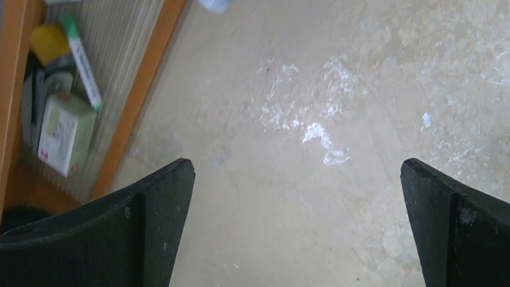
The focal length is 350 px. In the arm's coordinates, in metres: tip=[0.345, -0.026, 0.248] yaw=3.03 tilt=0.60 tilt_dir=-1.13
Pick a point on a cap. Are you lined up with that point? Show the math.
Cap: at (216, 2)
Going straight down, the gripper lands at: (378, 59)
Error right in the image: about -0.152 m
Error up in the image: about 0.055 m
Image right, in the arm's axes = (cos(yaw), sin(yaw)) = (cos(3.03), sin(3.03)) = (-0.994, 0.111)
Image up, in the arm's axes = (-sin(yaw), cos(yaw)) = (-0.111, -0.994)
Move = error right * image right + error up * image up = -0.152 * (-0.994, 0.111) + 0.055 * (-0.111, -0.994) = (0.145, -0.072) m
Goal = tip + move = (0.345, -0.026) + (0.145, -0.072) = (0.490, -0.098) m
Distance to move = sqrt(0.145^2 + (-0.072)^2) = 0.162 m
Lined up (within 0.02 m)? 0.162 >= 0.02, so no
